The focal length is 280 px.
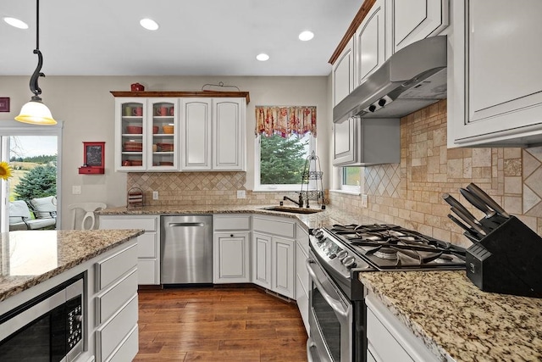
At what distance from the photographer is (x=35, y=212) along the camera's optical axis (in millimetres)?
3939

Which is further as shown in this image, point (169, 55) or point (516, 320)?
point (169, 55)

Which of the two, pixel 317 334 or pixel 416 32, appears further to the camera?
pixel 317 334

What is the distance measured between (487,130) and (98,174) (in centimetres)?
416

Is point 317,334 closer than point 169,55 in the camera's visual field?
Yes

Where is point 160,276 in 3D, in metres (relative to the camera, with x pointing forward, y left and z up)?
(3.12, 1.23, -1.06)

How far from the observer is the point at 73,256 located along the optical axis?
4.00 ft

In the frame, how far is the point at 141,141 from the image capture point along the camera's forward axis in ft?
11.5

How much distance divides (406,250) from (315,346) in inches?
35.8

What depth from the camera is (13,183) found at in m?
3.92

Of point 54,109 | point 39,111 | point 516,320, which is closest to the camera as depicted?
point 516,320

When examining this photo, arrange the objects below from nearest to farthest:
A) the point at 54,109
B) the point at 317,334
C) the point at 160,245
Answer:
the point at 317,334 → the point at 160,245 → the point at 54,109

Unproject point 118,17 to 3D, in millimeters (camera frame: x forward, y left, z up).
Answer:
(2488, 1345, 1446)

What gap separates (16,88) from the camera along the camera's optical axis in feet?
12.3

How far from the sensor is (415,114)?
1.84m

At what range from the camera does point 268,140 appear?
3926 mm

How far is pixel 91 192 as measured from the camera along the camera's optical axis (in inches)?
149

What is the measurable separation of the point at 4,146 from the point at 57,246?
144 inches

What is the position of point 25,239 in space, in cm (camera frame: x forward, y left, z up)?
(154, 134, -32)

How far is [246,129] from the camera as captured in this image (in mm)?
3660

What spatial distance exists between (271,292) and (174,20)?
2.79 meters

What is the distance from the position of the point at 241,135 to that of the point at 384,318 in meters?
2.87

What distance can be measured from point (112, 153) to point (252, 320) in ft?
9.42
